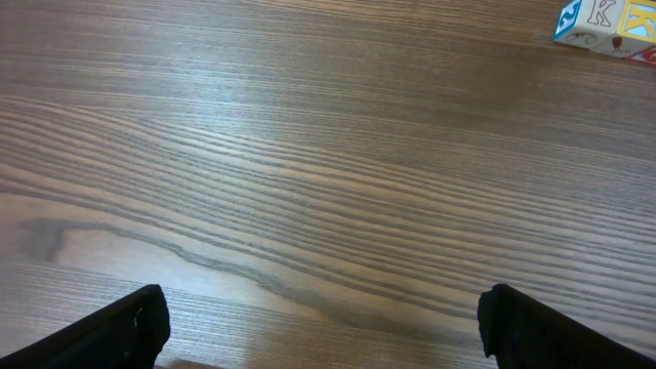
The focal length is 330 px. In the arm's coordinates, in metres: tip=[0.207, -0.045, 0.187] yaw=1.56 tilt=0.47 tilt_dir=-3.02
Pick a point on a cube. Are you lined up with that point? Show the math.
Cube: pixel (588, 19)
Spot straight below the gripper: (342, 226)
Offset right in the picture ≈ 0.185 m
Offset up in the picture ≈ 0.163 m
Picture right, in the arm's axes = (cos(yaw), sin(yaw)) = (cos(1.56), sin(1.56)) = (0.011, 1.000)
Picture up, in the arm's axes = (-sin(yaw), cos(yaw)) = (-1.000, 0.011)
Move = offset right × picture right + offset up × picture up = 0.185 × (0.011, 1.000) + 0.163 × (-1.000, 0.011) = (-0.161, 0.187) m
New position = tip + move = (0.207, -0.045) + (-0.161, 0.187) = (0.046, 0.142) m
Length of the move = √((-0.161)² + 0.187²) = 0.247 m
Lined up (within 0.02 m)? 0.247 ≥ 0.02, so no
